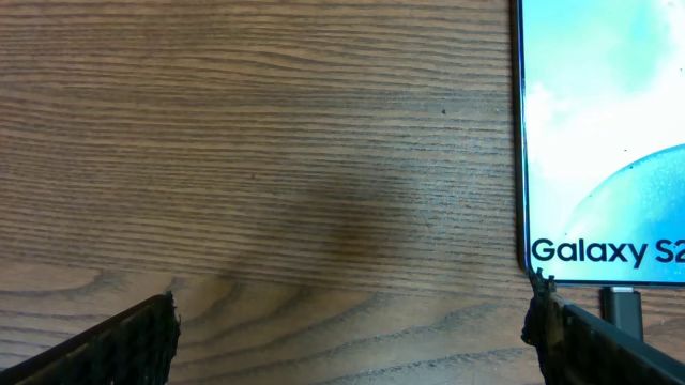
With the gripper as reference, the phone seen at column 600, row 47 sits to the right.
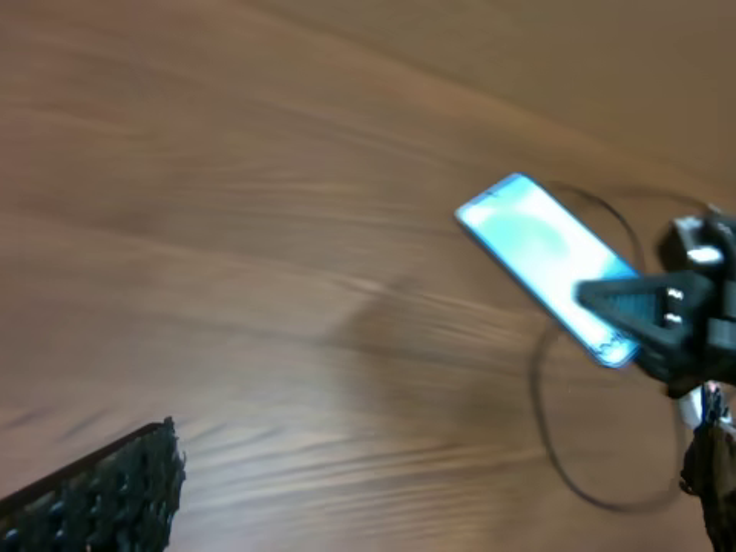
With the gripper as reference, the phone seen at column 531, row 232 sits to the right.
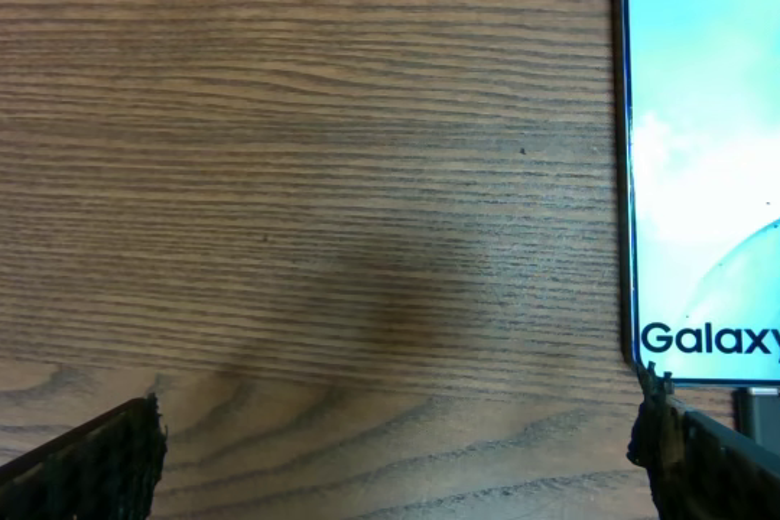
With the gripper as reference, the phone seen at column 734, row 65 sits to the right.
